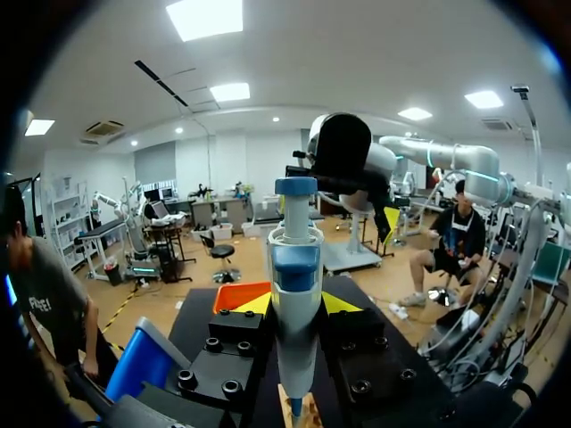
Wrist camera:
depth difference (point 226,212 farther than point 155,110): 1.5 m
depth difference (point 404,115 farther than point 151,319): 1.9 m
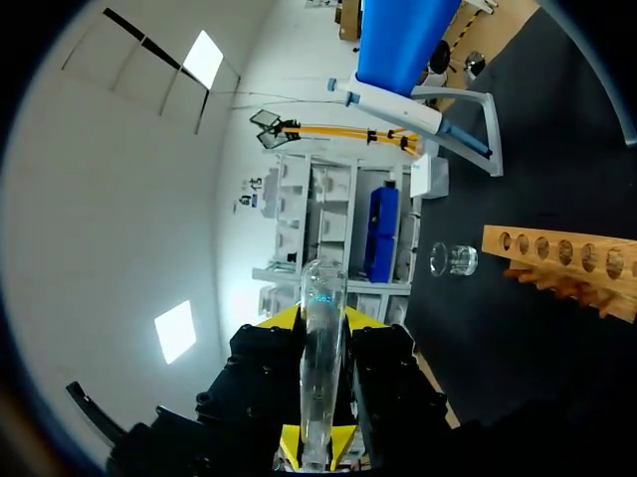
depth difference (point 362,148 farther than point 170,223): 0.6 m
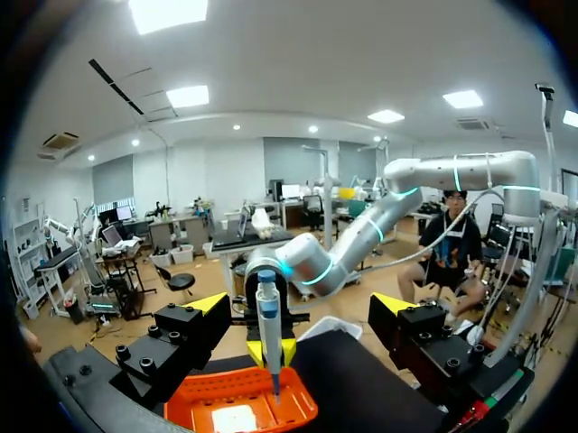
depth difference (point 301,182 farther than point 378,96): 3.0 m
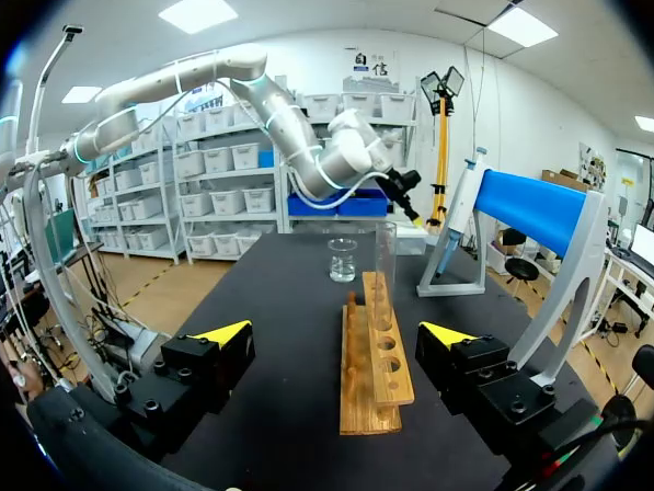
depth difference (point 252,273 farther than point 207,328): 0.2 m
